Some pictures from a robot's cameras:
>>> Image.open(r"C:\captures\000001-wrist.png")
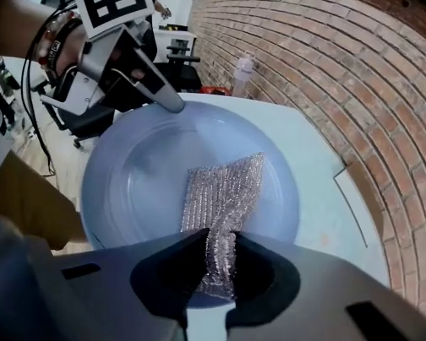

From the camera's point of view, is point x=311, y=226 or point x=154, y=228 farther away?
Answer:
point x=311, y=226
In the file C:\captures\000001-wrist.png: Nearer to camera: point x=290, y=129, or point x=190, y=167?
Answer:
point x=190, y=167
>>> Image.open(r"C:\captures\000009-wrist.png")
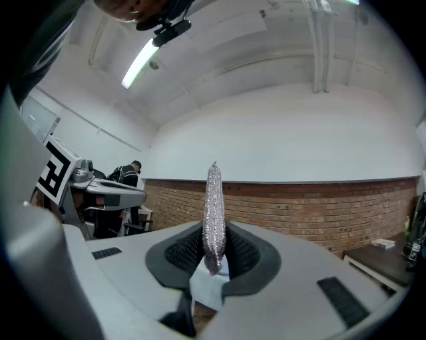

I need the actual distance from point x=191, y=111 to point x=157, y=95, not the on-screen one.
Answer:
0.887 metres
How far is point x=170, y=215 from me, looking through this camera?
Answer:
1.538 metres
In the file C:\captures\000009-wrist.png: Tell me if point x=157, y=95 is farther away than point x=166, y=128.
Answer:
no
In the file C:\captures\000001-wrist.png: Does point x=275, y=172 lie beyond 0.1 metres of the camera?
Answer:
yes
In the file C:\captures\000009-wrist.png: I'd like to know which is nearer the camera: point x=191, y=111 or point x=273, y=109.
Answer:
point x=273, y=109
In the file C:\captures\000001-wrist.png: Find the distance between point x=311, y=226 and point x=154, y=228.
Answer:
0.233 metres
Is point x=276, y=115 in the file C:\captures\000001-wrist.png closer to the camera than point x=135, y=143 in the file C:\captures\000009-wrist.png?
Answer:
yes
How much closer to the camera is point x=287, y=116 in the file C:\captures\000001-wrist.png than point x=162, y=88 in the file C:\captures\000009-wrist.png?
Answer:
1.226 metres
